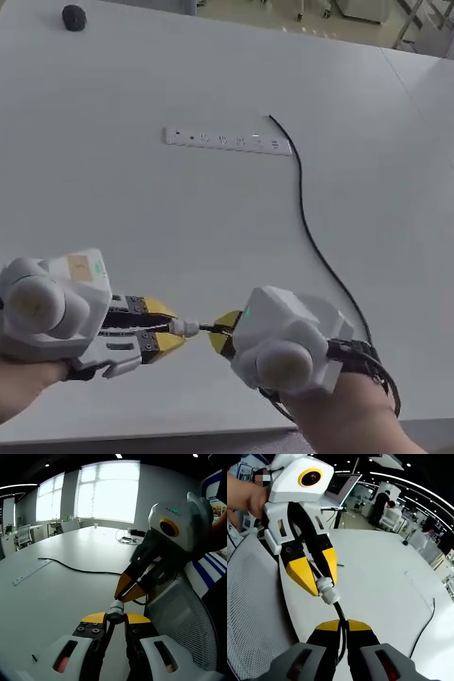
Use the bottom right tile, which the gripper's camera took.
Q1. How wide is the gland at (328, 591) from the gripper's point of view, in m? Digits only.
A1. 0.02

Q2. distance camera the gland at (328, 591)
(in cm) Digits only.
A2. 11

